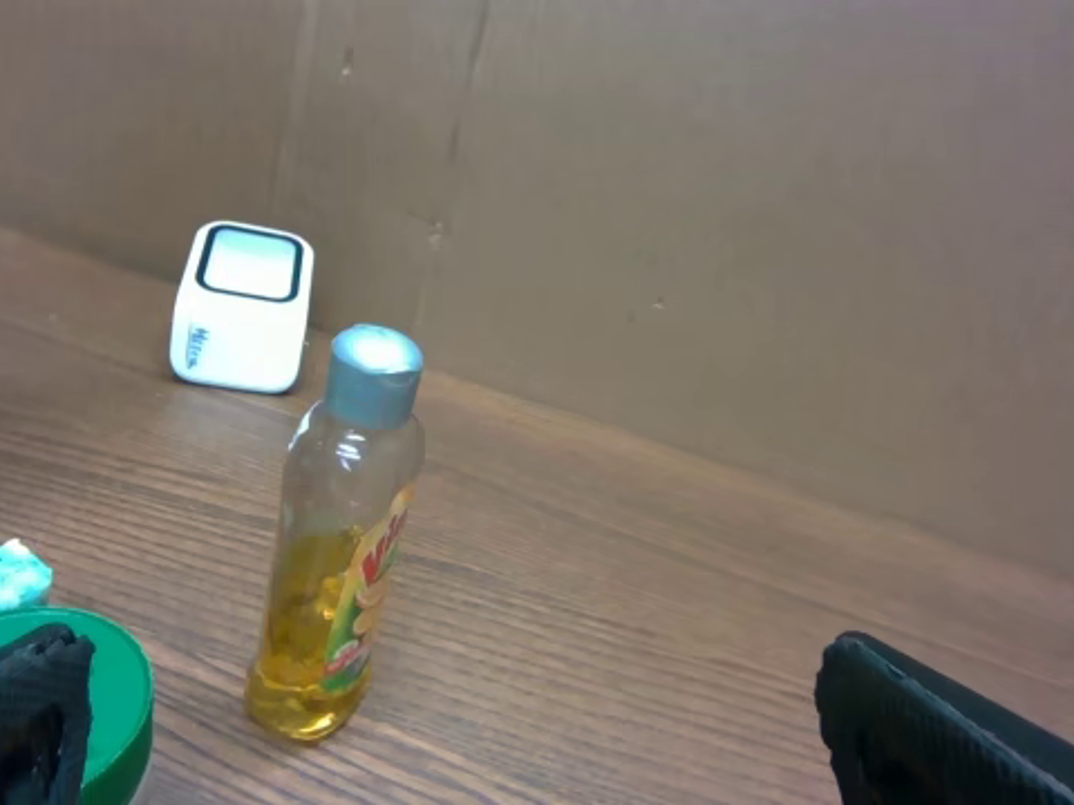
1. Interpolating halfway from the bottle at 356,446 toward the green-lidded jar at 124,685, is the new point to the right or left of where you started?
Left.
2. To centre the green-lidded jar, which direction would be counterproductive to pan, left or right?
Right.
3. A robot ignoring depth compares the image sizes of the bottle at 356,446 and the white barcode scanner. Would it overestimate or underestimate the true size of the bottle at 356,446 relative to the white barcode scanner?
Overestimate.
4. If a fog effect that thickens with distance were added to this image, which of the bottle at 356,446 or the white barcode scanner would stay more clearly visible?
The bottle.
